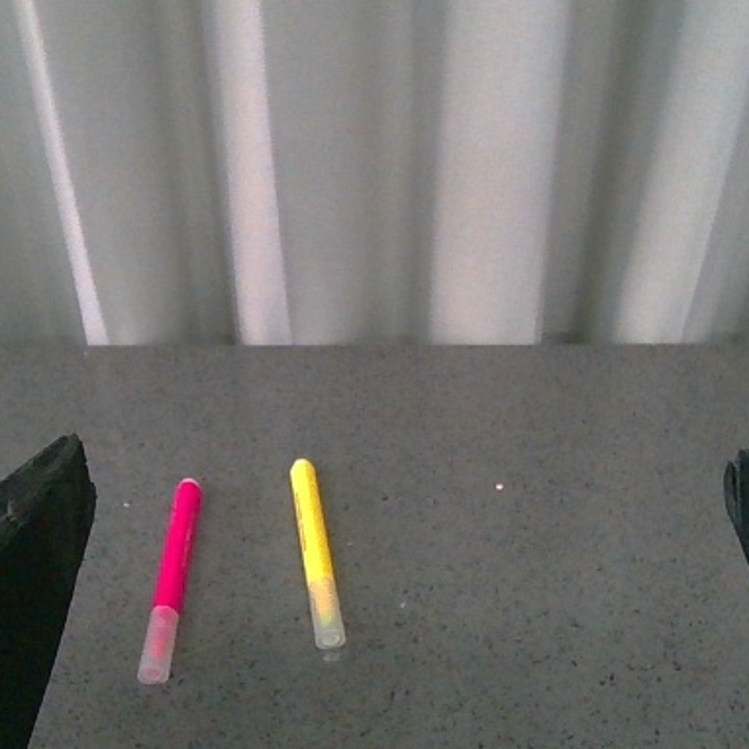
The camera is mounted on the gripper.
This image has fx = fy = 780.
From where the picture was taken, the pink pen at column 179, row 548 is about 44.9 centimeters away.
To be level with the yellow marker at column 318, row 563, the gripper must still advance 22.6 centimeters.
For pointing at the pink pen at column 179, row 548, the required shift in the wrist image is down.
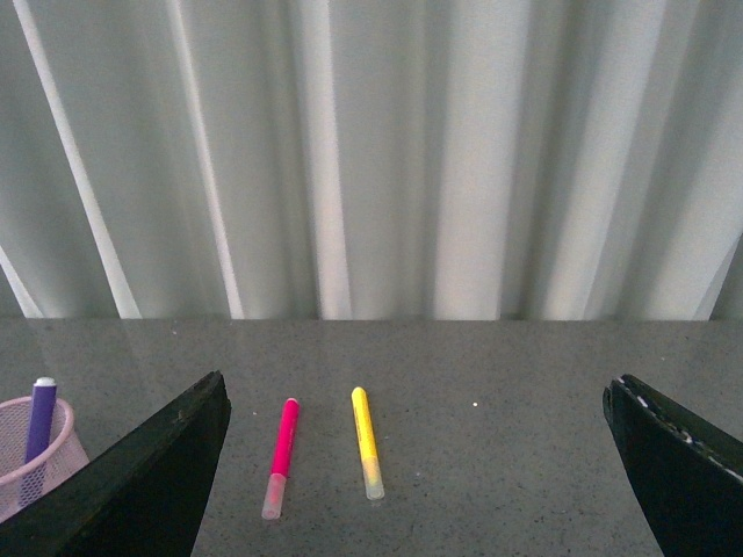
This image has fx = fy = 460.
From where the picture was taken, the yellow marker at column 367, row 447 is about 44.0 centimeters away.
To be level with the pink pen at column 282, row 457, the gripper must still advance 21.5 centimeters.
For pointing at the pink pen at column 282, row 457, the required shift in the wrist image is down.
